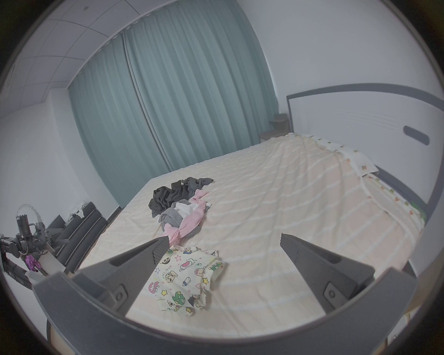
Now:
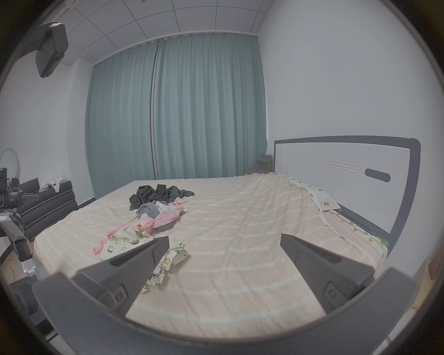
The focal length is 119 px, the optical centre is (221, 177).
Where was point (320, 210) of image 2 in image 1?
[360, 177]
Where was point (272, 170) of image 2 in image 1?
[291, 130]
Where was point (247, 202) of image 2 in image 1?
[275, 179]
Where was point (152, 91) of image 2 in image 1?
[135, 84]
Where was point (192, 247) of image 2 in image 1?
[228, 252]
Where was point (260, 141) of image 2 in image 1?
[269, 100]
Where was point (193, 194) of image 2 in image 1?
[212, 181]
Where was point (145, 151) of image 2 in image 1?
[151, 147]
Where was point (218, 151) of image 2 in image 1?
[225, 123]
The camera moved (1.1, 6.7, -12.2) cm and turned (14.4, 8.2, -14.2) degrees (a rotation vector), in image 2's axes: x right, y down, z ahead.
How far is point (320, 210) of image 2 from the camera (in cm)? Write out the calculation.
Match in image 1: (360, 177)
Lens distortion: too large to triangulate
Estimated depth ≈ 51.5 cm
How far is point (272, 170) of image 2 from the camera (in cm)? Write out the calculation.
Match in image 1: (291, 130)
Lens distortion: too large to triangulate
Estimated depth ≈ 156.2 cm
